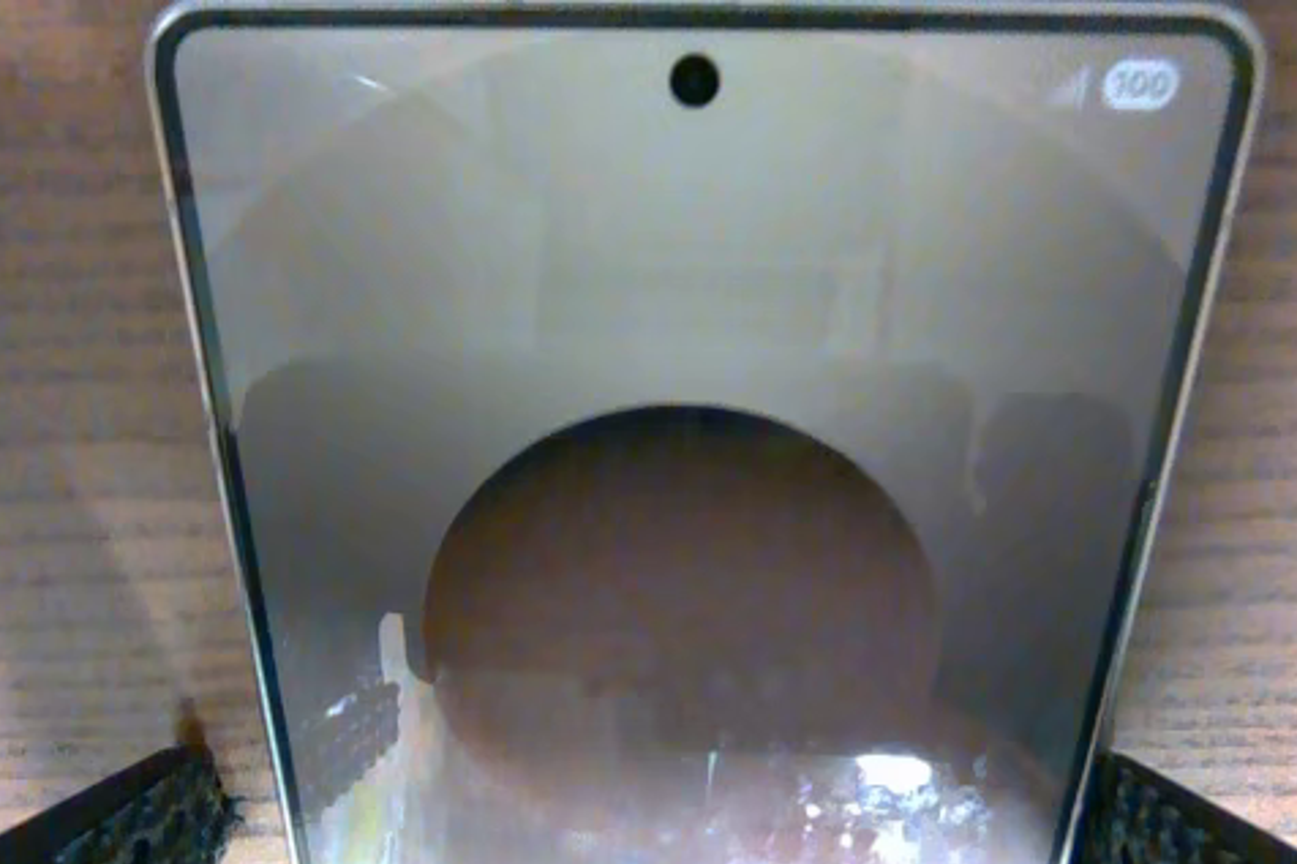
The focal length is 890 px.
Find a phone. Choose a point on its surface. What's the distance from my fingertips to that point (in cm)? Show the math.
Where the fingertips would meet: at (634, 805), depth ≈ 9.5 cm
Phone: at (701, 295), depth ≈ 6.8 cm
Forward = object depth - fingertip depth = 6.8 - 9.5 = -2.7 cm
Right of the fingertips ≈ 0.5 cm
Down from the fingertips ≈ -4.9 cm
Straight-line distance = √(forward² + right² + down²) = √((-2.7)² + 0.5² + (-4.9)²) = 5.6 cm
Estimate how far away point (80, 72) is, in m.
0.07
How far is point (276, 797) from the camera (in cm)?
9.3
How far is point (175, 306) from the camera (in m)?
0.08
